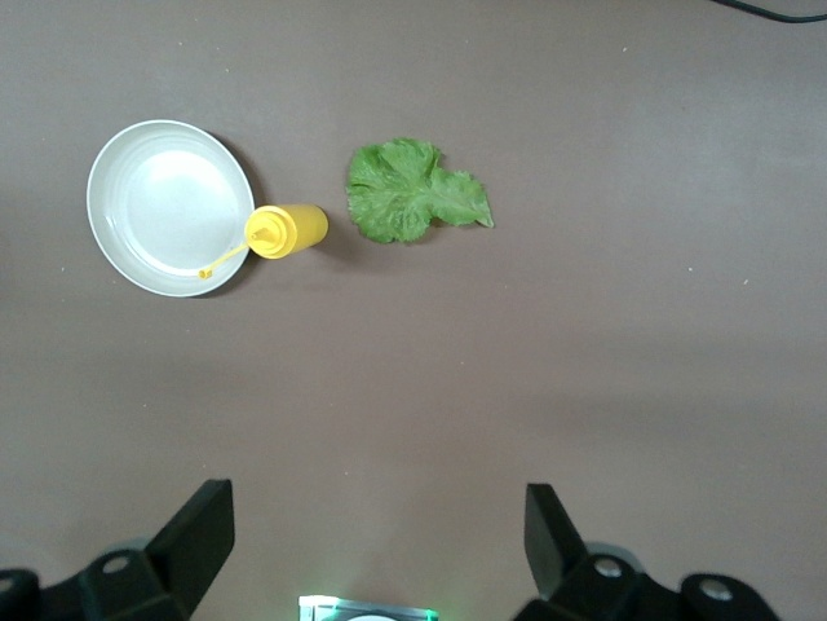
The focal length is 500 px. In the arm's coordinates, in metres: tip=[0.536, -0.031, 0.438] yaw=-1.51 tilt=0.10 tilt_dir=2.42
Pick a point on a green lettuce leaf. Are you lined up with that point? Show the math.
Green lettuce leaf: pixel (401, 188)
Going straight down, the gripper lands at: (430, 293)
Gap right in the image ~ -0.032 m
Gap up in the image ~ 0.121 m
Image right, in the arm's axes = (cos(yaw), sin(yaw)) = (cos(-1.51), sin(-1.51)) = (0.061, -0.998)
Image up, in the arm's axes = (-sin(yaw), cos(yaw)) = (0.998, 0.061)
Move = gap right * image right + gap up * image up = -0.032 * (0.061, -0.998) + 0.121 * (0.998, 0.061) = (0.119, 0.039) m
New position = tip + move = (0.536, -0.031) + (0.119, 0.039) = (0.655, 0.008) m
Length of the move = sqrt(0.119**2 + 0.039**2) = 0.125 m
Lined up (within 0.02 m)? 0.125 >= 0.02, so no
